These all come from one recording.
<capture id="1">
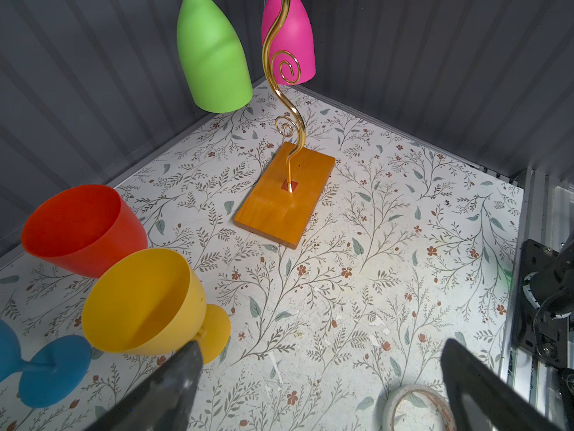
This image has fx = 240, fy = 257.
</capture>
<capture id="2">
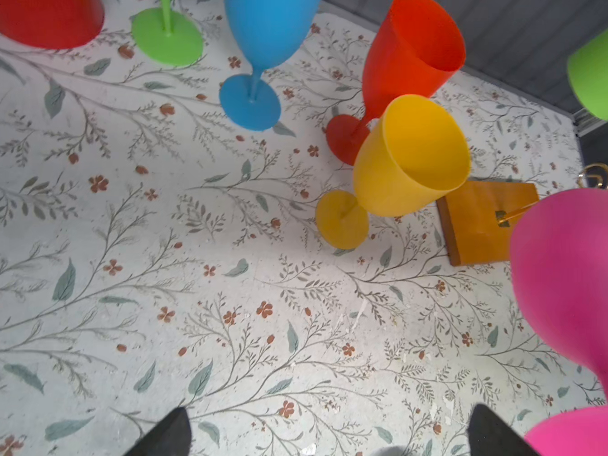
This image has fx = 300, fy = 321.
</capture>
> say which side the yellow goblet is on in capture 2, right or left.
Right.
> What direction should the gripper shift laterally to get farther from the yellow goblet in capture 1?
Right.
